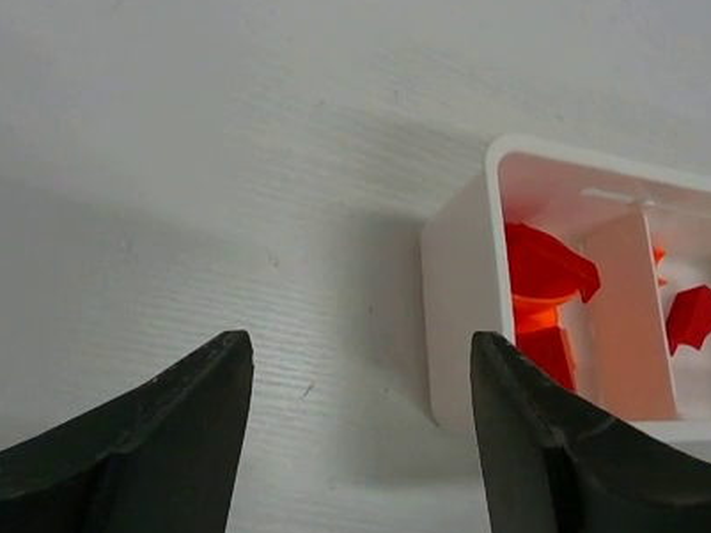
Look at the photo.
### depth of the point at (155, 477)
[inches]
3.6 inches

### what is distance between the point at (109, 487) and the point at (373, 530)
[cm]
16.7 centimeters

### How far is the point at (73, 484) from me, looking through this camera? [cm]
7.1 centimeters

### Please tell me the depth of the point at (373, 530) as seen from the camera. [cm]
22.8 centimeters

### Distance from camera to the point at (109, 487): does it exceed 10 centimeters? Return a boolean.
False

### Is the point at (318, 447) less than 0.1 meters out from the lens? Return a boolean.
False

